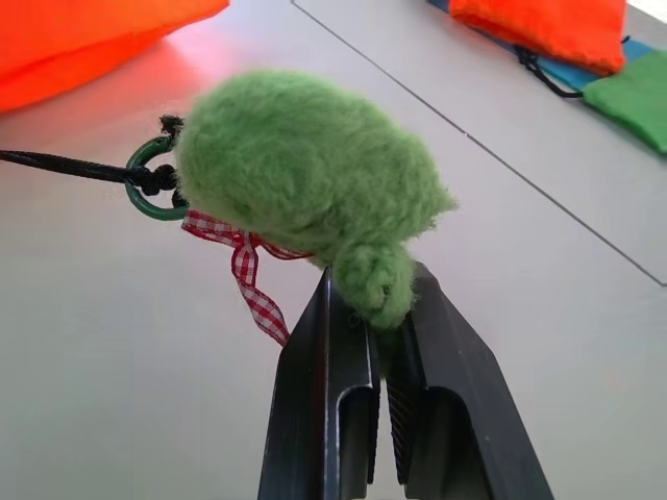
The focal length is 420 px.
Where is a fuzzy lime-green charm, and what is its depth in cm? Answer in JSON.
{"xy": [303, 163], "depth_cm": 6.7}
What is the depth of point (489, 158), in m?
0.223
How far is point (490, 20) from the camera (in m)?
0.303
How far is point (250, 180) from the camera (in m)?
0.066
